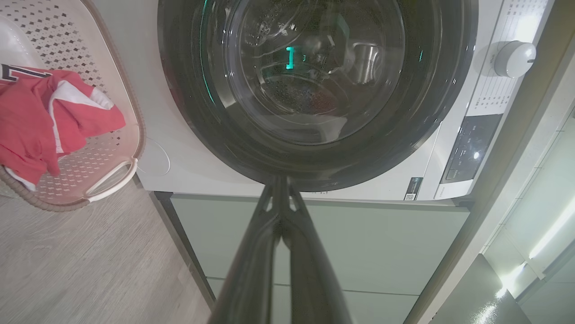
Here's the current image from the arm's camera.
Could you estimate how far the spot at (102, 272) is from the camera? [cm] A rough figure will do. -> Approx. 52 cm.
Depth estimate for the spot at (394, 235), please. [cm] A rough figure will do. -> Approx. 61 cm.
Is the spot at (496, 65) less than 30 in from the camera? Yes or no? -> Yes.
